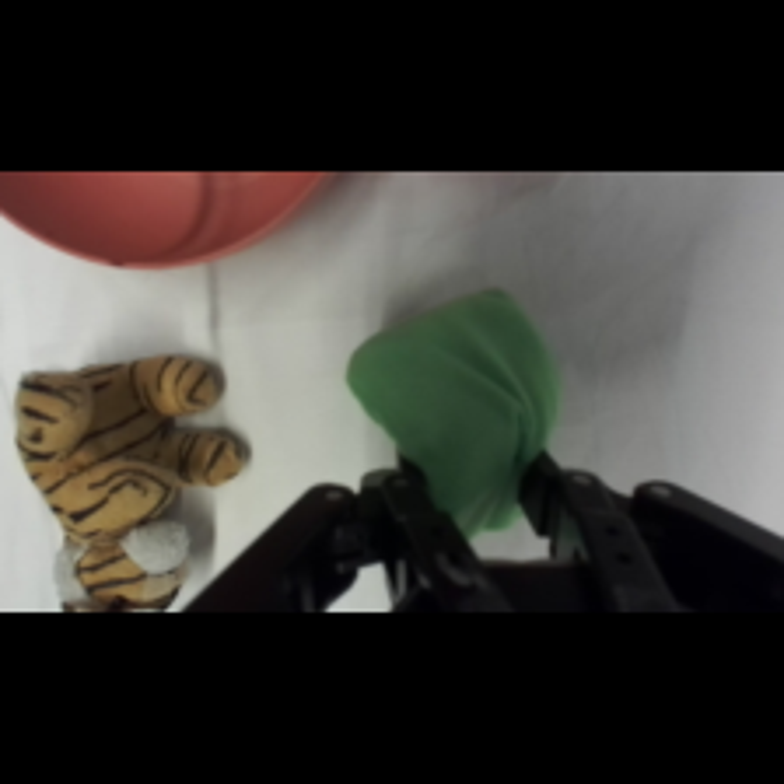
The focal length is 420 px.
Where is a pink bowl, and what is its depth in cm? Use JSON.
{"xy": [148, 215], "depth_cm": 18.6}
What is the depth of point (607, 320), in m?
0.197
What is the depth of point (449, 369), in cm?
14.1
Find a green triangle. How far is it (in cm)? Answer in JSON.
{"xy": [463, 411], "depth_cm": 13.9}
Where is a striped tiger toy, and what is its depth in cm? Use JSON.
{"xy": [124, 460], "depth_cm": 18.2}
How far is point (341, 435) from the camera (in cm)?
22.2
